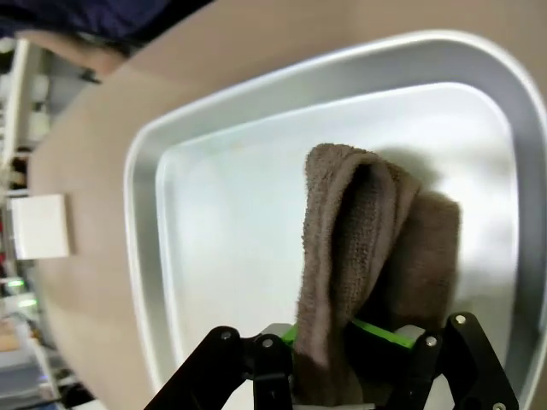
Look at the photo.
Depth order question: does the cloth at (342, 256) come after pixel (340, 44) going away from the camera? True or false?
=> false
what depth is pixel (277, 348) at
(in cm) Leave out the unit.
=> 9.9
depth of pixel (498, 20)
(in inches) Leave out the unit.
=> 4.0
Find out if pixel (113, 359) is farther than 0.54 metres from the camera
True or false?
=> false
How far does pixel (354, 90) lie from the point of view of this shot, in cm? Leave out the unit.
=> 15.1
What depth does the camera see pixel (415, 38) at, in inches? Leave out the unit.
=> 4.4
